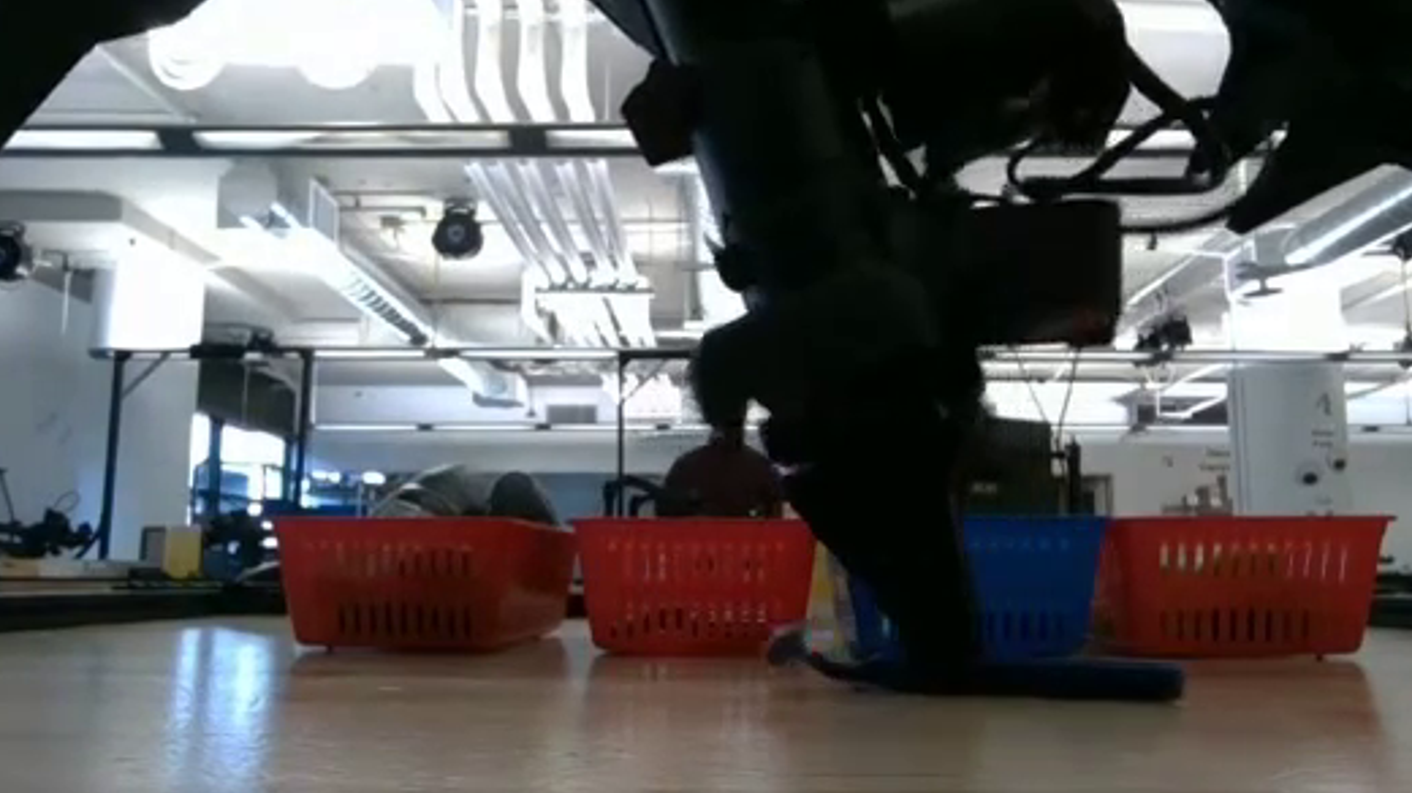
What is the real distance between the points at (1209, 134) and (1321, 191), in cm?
7.9
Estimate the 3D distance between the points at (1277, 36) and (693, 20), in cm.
26.4
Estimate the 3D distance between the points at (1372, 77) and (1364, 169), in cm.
4.2
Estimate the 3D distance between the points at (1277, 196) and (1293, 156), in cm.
2.3
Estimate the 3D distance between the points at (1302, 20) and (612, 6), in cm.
28.4
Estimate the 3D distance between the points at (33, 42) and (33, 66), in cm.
1.1
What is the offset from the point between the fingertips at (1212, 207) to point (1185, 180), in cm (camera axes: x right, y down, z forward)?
-2.3, -0.7, -1.9
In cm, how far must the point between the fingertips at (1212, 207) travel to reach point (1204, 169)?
3.4
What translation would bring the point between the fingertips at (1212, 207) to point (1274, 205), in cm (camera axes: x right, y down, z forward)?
3.4, -0.3, 0.5
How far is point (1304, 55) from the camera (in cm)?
37.6
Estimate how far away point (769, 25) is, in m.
0.320
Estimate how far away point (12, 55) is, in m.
0.362
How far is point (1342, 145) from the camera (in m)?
0.435
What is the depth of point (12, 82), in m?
0.369
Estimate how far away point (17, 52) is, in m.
0.363
